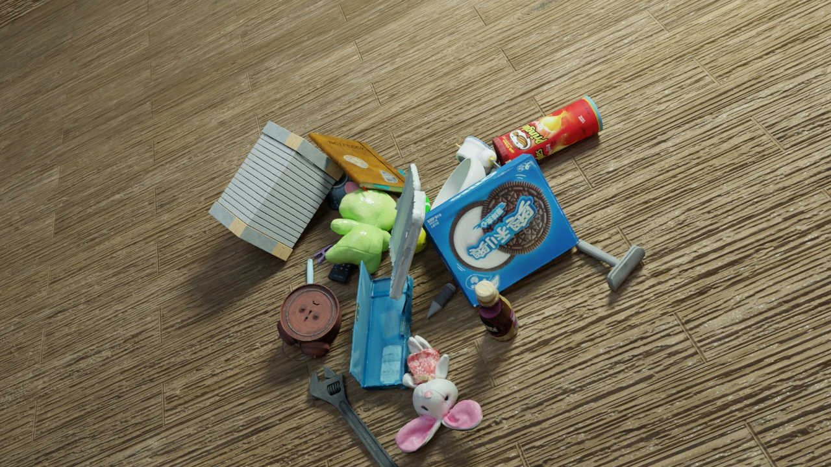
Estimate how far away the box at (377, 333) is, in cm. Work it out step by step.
Opposite edges: (387, 276), (375, 388)
Real size across the line of sight ~ 21.4 cm
Size in the image = sqrt((387 - 375)**2 + (388 - 276)**2) = 113 px
Focal length ~ 600 px
Distance = focal length * real size / size in the image = 600 * 21.4 / 113 = 113.6 cm
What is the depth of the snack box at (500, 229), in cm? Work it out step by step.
Opposite edges: (444, 263), (555, 197)
Real size across the line of sight ~ 24.1 cm
Size in the image = sqrt((555 - 444)**2 + (263 - 197)**2) = 129 px
Distance = focal length * real size / size in the image = 600 * 24.1 / 129 = 112.1 cm
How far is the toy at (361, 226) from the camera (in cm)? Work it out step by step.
Opposite edges: (371, 190), (353, 264)
Real size across the line of sight ~ 16.1 cm
Size in the image = sqrt((371 - 353)**2 + (264 - 190)**2) = 76 px
Distance = focal length * real size / size in the image = 600 * 16.1 / 76 = 127.1 cm
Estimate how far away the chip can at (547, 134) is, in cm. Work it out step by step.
Opposite edges: (498, 158), (599, 112)
Real size across the line of sight ~ 23.4 cm
Size in the image = sqrt((599 - 498)**2 + (158 - 112)**2) = 111 px
Distance = focal length * real size / size in the image = 600 * 23.4 / 111 = 126.5 cm
